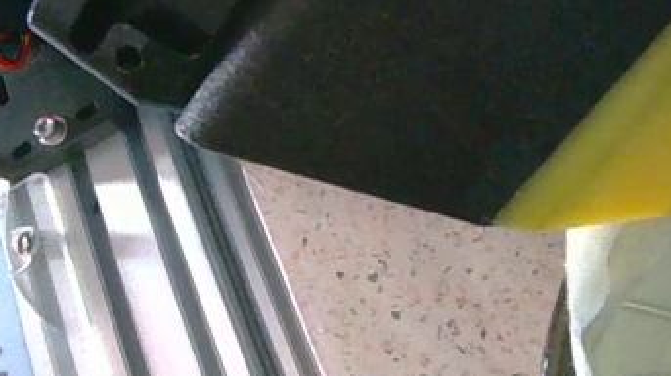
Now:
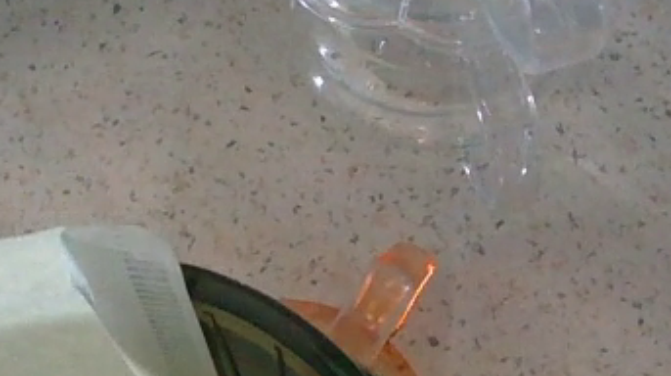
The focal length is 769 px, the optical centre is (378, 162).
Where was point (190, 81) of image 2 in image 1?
out of view
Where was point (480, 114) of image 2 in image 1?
out of view
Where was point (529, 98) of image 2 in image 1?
out of view
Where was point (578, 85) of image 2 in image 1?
out of view
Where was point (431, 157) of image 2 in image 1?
out of view
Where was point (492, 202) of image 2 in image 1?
out of view
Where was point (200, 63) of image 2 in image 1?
out of view
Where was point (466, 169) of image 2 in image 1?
out of view
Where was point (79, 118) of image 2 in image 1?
hidden
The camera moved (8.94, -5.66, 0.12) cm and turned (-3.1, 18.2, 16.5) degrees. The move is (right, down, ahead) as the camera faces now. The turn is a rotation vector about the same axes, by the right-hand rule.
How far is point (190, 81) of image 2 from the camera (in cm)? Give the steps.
Match in image 1: out of view, so can't triangulate
Estimated depth ≈ 29.5 cm
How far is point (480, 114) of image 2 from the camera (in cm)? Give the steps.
Match in image 1: out of view, so can't triangulate
Estimated depth ≈ 28.7 cm
